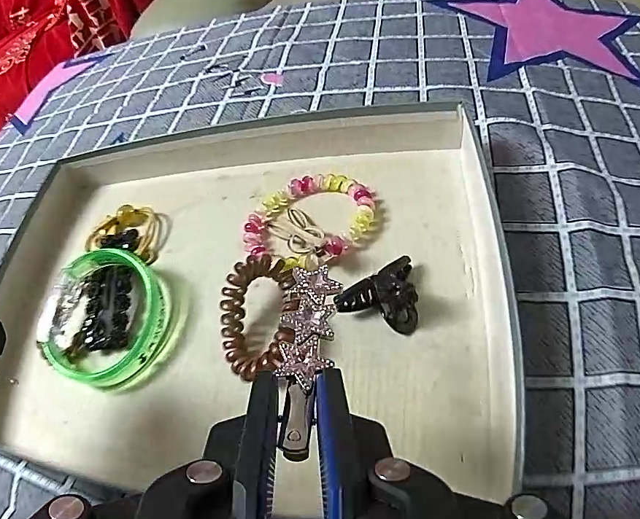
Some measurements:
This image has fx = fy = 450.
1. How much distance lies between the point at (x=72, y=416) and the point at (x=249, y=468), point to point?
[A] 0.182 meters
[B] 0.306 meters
A
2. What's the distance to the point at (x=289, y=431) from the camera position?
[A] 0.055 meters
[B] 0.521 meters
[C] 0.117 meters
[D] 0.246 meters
C
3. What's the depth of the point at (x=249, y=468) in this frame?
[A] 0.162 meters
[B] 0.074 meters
B
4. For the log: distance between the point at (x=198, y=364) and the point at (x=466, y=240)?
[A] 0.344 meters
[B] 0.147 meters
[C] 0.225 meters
B
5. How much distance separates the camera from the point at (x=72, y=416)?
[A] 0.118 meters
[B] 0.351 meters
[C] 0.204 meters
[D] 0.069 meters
C
